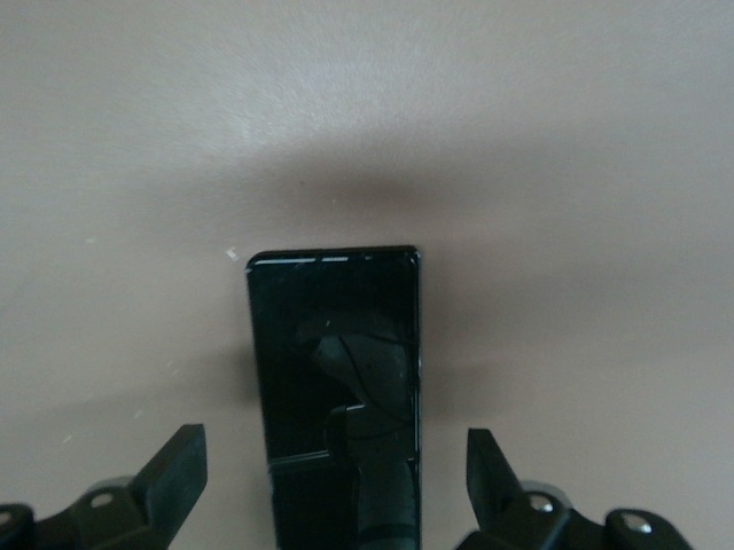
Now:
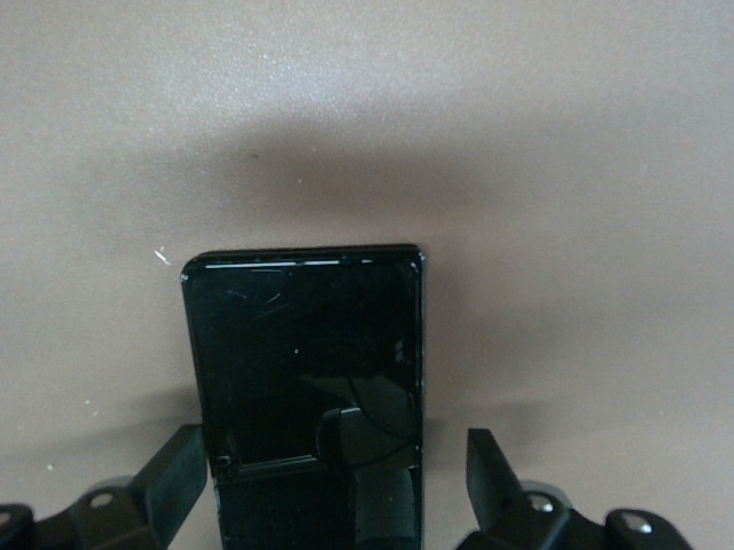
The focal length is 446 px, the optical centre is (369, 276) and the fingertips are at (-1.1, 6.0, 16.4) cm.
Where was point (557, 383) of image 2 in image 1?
[519, 348]
